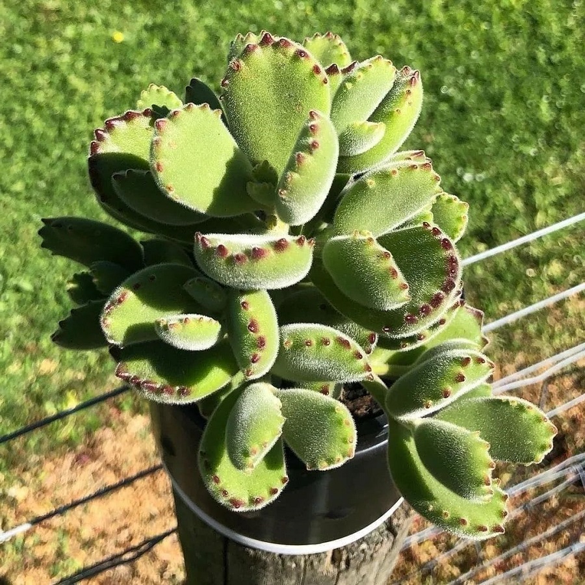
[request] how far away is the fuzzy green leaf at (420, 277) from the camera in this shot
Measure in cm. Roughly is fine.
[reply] 41 cm
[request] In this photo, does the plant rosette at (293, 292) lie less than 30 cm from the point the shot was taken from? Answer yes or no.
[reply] no
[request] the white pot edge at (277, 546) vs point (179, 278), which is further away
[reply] the white pot edge at (277, 546)
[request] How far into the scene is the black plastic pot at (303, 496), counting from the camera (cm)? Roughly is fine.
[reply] 46 cm
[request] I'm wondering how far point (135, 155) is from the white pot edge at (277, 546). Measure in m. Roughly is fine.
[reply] 0.20 m
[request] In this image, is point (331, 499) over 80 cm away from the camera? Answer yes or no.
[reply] no
